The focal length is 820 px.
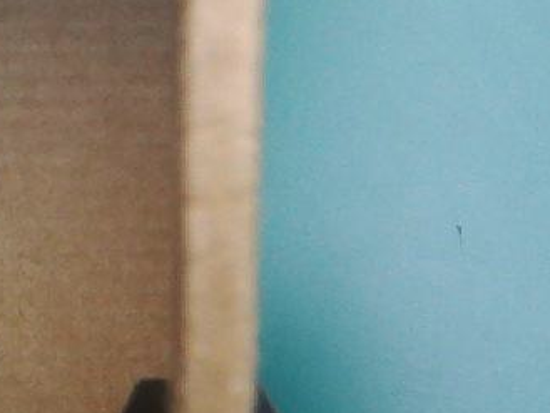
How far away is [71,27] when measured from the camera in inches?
6.13

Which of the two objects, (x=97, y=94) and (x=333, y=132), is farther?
(x=333, y=132)

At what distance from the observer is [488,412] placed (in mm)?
308

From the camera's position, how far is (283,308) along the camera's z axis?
33.1 cm

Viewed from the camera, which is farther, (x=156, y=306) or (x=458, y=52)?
(x=458, y=52)

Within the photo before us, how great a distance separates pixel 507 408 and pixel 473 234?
6.6 cm

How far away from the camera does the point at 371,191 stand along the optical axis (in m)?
0.340

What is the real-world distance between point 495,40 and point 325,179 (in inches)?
3.53

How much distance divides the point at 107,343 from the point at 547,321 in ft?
0.674

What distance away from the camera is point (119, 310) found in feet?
0.520

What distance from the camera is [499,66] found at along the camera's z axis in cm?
34.9

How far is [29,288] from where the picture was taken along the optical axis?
0.157 metres

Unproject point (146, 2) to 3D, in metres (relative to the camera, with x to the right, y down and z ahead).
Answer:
(-0.024, -0.039, 0.156)

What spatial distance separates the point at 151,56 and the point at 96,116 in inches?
0.62

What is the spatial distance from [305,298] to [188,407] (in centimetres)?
27.0

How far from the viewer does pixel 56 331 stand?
158 millimetres

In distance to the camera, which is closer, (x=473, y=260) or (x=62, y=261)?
(x=62, y=261)

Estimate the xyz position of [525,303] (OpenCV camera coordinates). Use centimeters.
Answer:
(9.2, 3.6, 31.9)

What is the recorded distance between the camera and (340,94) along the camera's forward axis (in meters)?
0.356

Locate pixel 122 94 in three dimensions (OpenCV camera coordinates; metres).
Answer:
(-0.029, -0.022, 0.157)

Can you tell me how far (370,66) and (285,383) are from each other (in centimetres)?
13.8
